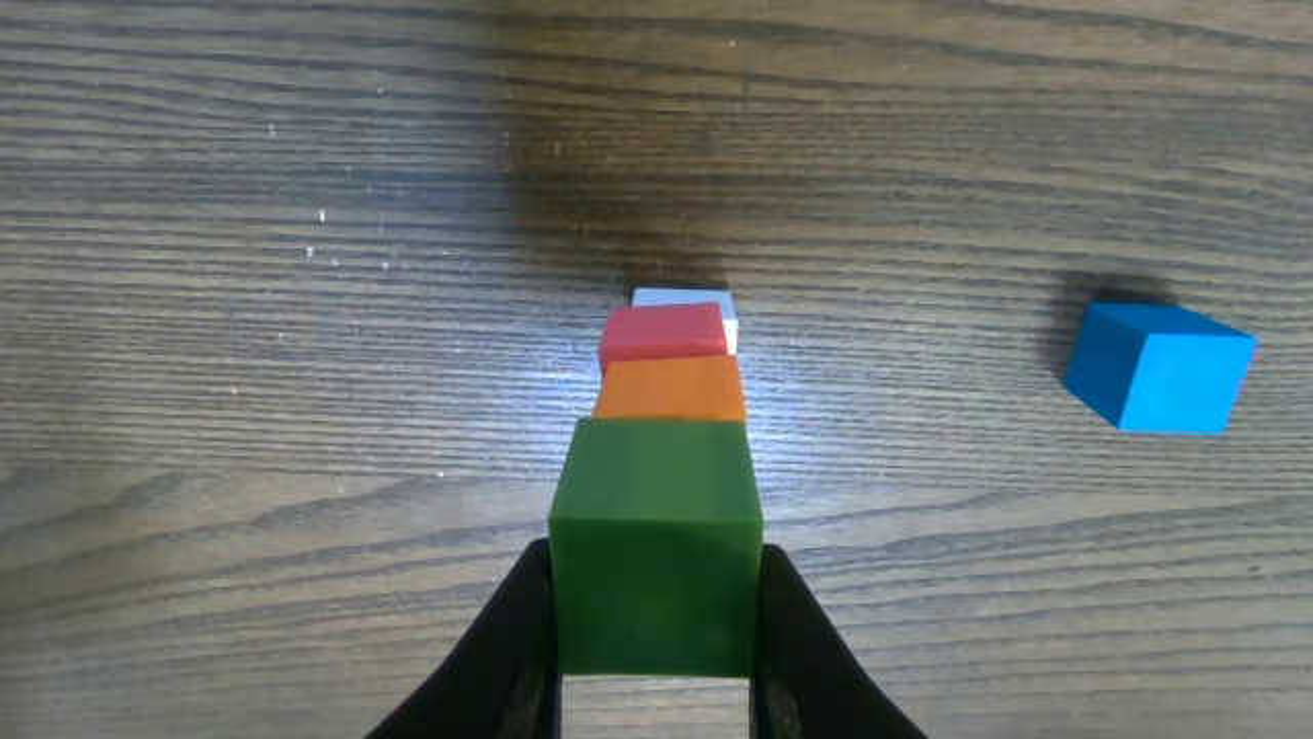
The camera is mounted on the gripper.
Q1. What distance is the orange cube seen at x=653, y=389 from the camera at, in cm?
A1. About 11.9 cm.

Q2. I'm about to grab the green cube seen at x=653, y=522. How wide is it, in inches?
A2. About 1.0 in.

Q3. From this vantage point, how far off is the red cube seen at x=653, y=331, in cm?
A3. About 14.0 cm.

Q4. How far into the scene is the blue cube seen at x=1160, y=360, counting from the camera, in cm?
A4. About 15.8 cm.

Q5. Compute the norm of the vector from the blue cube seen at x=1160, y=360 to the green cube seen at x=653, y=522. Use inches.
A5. About 5.7 in.

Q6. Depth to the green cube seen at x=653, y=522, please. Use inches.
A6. About 3.2 in.

